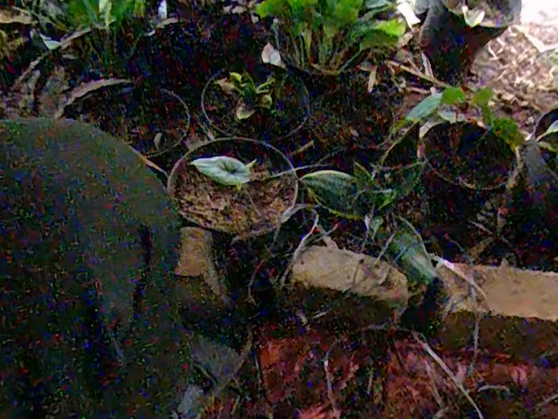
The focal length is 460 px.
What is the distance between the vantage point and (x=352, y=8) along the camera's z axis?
2.593 feet

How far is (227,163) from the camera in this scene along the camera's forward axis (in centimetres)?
63.4

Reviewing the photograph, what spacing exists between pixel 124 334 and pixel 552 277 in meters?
0.540

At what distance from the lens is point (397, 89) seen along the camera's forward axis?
964 millimetres

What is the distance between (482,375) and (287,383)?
245 millimetres

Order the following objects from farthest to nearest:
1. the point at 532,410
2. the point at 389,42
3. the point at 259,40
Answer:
the point at 389,42
the point at 259,40
the point at 532,410

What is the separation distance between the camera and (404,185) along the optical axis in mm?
637

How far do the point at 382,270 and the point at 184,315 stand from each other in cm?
26.1

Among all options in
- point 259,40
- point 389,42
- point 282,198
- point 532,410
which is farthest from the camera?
point 389,42

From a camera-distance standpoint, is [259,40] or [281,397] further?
[259,40]

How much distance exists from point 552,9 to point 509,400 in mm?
998

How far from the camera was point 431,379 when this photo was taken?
0.589 metres

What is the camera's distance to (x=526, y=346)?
0.571 meters

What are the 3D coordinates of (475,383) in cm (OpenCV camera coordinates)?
(24.6, 21.8, 57.5)

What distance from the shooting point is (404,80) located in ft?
3.189

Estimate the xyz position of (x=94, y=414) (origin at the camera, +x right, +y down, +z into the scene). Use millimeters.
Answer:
(-215, 239, 536)

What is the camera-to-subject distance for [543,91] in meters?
0.990

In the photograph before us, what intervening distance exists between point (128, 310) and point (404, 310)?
1.144ft

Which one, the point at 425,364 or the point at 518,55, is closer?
the point at 425,364

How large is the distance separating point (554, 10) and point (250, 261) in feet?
3.396

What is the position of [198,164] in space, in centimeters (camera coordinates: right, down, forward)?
(-10.7, -6.1, 61.3)

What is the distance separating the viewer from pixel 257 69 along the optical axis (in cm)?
91.6

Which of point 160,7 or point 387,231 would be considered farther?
point 160,7
